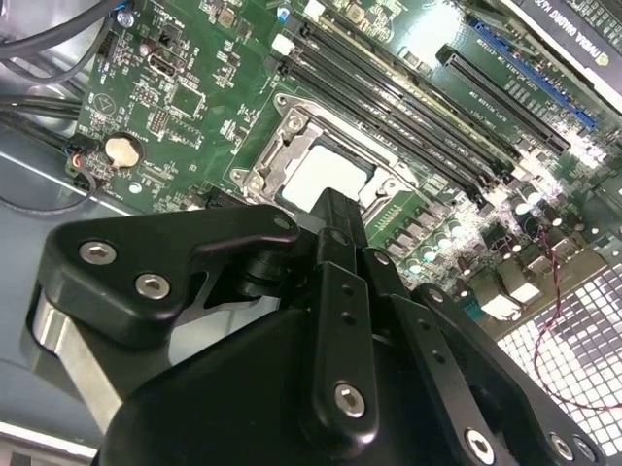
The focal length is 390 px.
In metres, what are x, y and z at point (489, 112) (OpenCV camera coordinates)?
(0.101, -0.067, 0.216)

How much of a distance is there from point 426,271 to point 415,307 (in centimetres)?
19.8

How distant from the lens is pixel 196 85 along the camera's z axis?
215 millimetres

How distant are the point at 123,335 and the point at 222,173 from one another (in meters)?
0.190

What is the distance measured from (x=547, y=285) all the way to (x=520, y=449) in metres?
0.214

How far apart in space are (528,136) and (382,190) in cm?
8.9

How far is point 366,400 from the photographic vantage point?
0.211ft

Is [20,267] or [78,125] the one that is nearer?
[20,267]

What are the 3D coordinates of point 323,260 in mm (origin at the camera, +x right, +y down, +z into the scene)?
(4, 8, 104)

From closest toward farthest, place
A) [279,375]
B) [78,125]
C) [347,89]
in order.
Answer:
[279,375]
[347,89]
[78,125]

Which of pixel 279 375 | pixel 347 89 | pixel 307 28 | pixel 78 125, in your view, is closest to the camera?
pixel 279 375

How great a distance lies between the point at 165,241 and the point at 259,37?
0.509 feet

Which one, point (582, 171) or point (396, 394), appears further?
point (582, 171)

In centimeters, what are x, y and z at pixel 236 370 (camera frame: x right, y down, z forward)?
(-1.3, 2.4, 6.7)

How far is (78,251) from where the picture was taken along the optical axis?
0.069 meters

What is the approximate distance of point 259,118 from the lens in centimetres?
22.5

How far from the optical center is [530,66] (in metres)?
0.188

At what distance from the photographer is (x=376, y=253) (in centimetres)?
12.6

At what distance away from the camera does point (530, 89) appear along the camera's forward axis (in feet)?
0.680

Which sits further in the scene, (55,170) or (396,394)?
(55,170)

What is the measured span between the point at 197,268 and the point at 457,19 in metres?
0.182

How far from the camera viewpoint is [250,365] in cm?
6.9

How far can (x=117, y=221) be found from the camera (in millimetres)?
80
